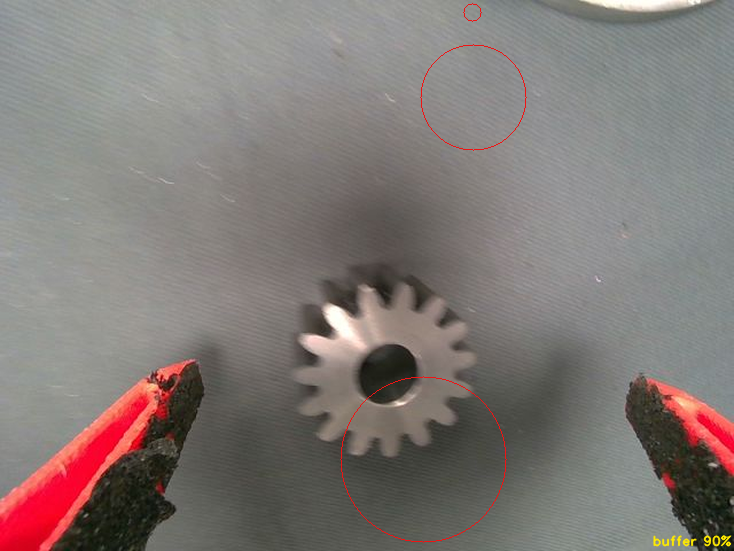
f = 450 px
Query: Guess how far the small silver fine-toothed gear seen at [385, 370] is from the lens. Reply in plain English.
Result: 4.6 inches.
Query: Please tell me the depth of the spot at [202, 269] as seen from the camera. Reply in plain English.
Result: It's about 4.6 inches away.
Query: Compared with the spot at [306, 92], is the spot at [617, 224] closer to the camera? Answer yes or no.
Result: no
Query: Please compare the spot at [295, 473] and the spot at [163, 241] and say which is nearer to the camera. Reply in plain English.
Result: The closer one is the spot at [163, 241].
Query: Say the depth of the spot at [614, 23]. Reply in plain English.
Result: Approximately 4.9 inches.
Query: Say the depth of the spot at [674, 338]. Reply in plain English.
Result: 5.9 inches or so.
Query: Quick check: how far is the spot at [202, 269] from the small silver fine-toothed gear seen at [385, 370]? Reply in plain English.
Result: 2.2 inches or so.
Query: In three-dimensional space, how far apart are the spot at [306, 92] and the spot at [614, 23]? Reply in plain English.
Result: Approximately 3.5 inches.
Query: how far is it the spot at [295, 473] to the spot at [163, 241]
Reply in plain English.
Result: They're about 3.1 inches apart.
